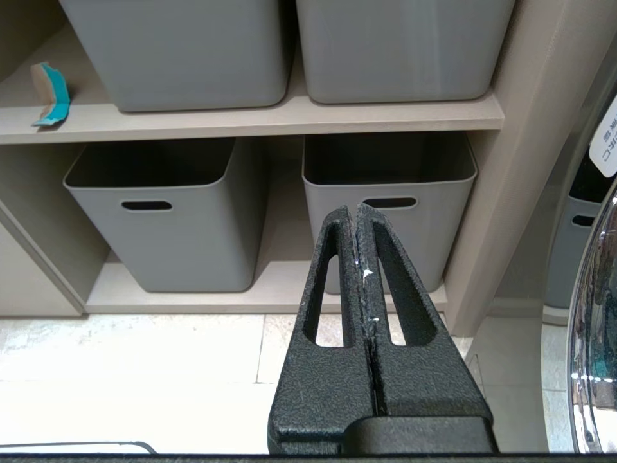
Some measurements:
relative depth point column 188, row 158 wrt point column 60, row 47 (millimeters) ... 181
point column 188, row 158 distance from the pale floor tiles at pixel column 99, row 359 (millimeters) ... 440
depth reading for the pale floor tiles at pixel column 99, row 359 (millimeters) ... 813
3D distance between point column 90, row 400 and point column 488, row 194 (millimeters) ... 758
